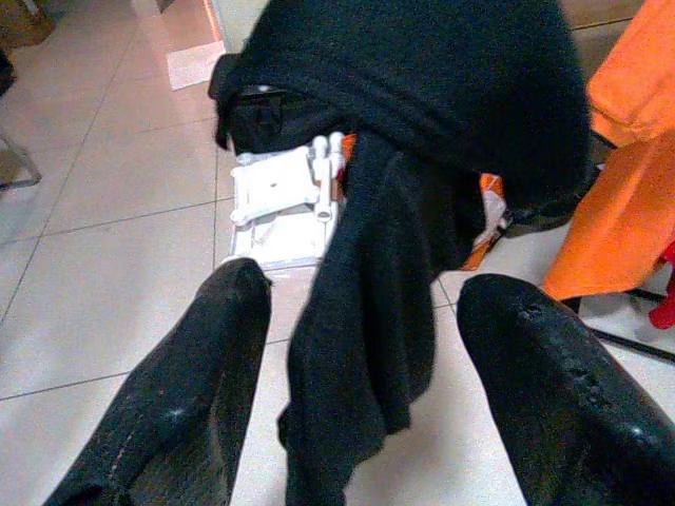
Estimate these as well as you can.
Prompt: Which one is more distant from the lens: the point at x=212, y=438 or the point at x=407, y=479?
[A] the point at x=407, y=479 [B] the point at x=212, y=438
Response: [A]

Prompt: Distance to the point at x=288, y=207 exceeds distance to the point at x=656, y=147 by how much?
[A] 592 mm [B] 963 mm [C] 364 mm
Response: [A]

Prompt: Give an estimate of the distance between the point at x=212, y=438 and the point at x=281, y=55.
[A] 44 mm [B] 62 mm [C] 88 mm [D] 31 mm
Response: [C]

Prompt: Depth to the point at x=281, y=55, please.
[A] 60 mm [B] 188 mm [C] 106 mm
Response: [C]

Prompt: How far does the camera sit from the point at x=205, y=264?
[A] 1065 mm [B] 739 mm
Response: [A]

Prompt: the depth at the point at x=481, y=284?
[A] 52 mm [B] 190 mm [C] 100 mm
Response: [C]

